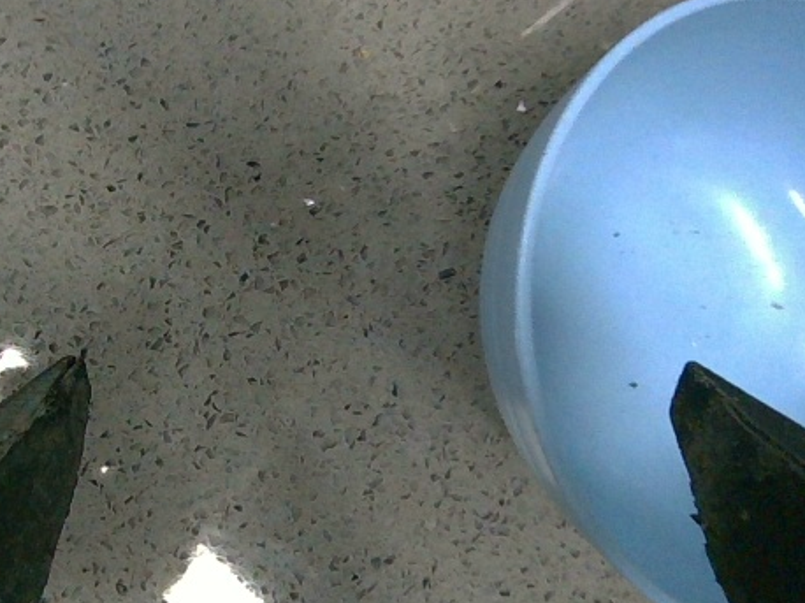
Lining my fingers up with the blue bowl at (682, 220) takes a sideways move of 9 centimeters right.
Looking down the gripper's axis, the fingertips are behind the blue bowl by 9 centimeters.
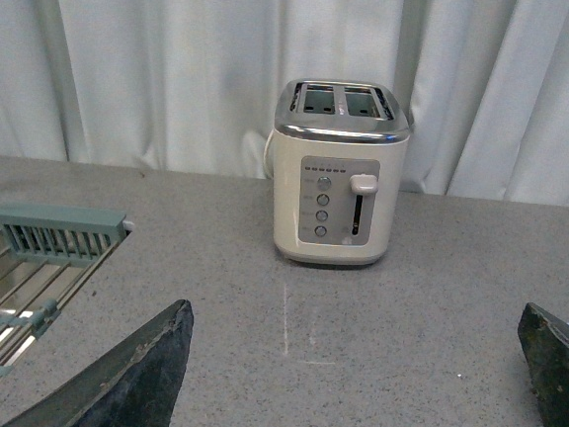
Looking down the gripper's axis, the fingertips are behind the toaster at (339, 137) by 33 centimeters.
